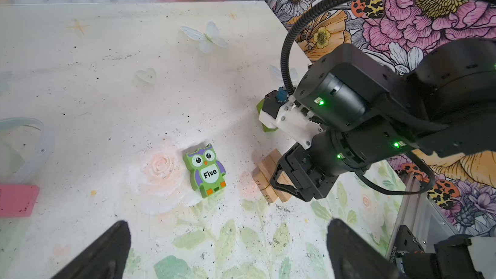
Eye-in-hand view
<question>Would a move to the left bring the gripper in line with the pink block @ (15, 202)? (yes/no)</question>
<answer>Yes.</answer>
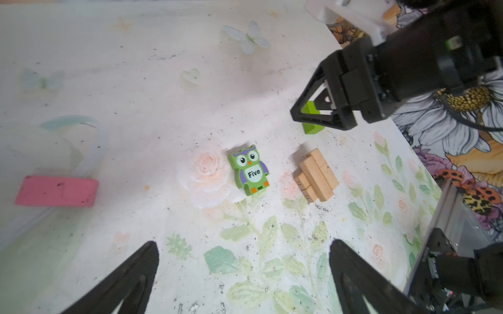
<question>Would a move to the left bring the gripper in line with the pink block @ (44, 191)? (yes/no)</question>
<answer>Yes.</answer>
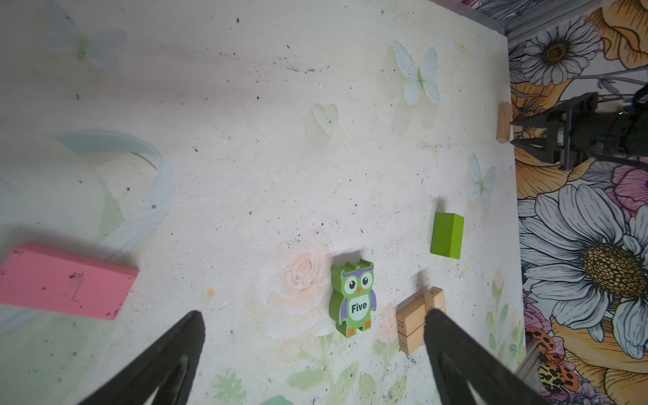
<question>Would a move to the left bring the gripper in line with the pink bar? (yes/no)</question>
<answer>Yes.</answer>
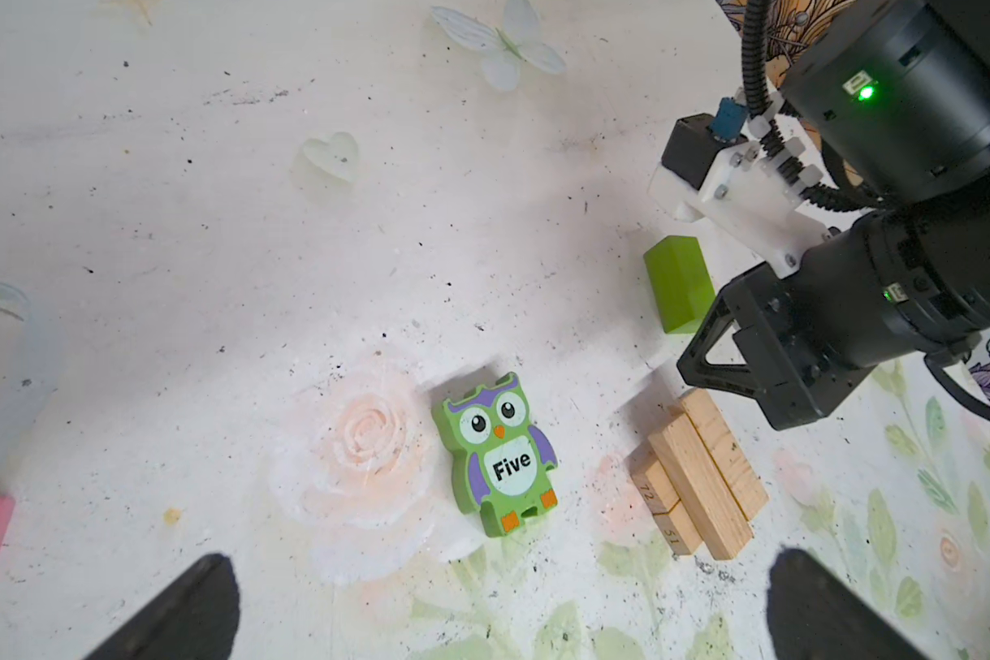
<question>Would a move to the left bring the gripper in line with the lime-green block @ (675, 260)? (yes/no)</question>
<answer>No.</answer>
